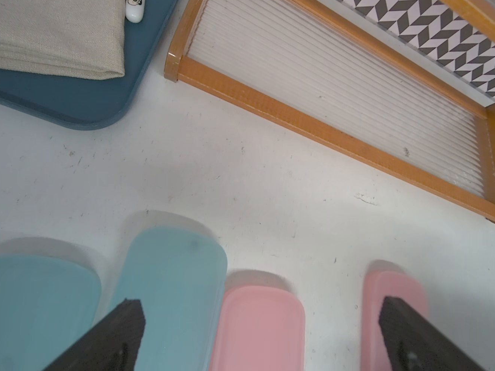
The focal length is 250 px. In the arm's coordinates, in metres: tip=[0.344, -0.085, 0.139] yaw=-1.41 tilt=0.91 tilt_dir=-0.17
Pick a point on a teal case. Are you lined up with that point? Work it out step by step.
Teal case: at (176, 272)
Spot straight below the gripper: (189, 285)
Error right in the image ≈ -0.011 m
Error up in the image ≈ 0.009 m
Image right, in the arm's axes = (cos(yaw), sin(yaw)) = (cos(-1.41), sin(-1.41)) = (0.160, -0.987)
Image up, in the arm's axes = (-sin(yaw), cos(yaw)) = (0.987, 0.160)
Move = error right × image right + error up × image up = -0.011 × (0.160, -0.987) + 0.009 × (0.987, 0.160) = (0.007, 0.012) m
Target = tip + move = (0.344, -0.085) + (0.007, 0.012) = (0.351, -0.073) m
Distance to move = √(0.007² + 0.012²) = 0.014 m
Lined up (within 0.02 m)? 0.014 < 0.02, so yes
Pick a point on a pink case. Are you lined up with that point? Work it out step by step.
Pink case: at (261, 318)
Spot straight below the gripper: (189, 285)
Error right in the image ≈ 0.063 m
Error up in the image ≈ -0.024 m
Image right, in the arm's axes = (cos(yaw), sin(yaw)) = (cos(-1.41), sin(-1.41)) = (0.160, -0.987)
Image up, in the arm's axes = (-sin(yaw), cos(yaw)) = (0.987, 0.160)
Move = error right × image right + error up × image up = 0.063 × (0.160, -0.987) + (-0.024) × (0.987, 0.160) = (-0.014, -0.066) m
Target = tip + move = (0.344, -0.085) + (-0.014, -0.066) = (0.330, -0.151) m
Distance to move = √((-0.014)² + (-0.066)²) = 0.067 m
Lined up (within 0.02 m)? 0.067 ≥ 0.02, so no
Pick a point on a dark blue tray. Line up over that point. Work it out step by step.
Dark blue tray: at (63, 98)
Spot straight below the gripper: (189, 285)
Error right in the image ≈ -0.116 m
Error up in the image ≈ 0.135 m
Image right, in the arm's axes = (cos(yaw), sin(yaw)) = (cos(-1.41), sin(-1.41)) = (0.160, -0.987)
Image up, in the arm's axes = (-sin(yaw), cos(yaw)) = (0.987, 0.160)
Move = error right × image right + error up × image up = -0.116 × (0.160, -0.987) + 0.135 × (0.987, 0.160) = (0.115, 0.136) m
Target = tip + move = (0.344, -0.085) + (0.115, 0.136) = (0.459, 0.051) m
Distance to move = √(0.115² + 0.136²) = 0.178 m
Lined up before moving (within 0.02 m)? 0.178 ≥ 0.02, so no
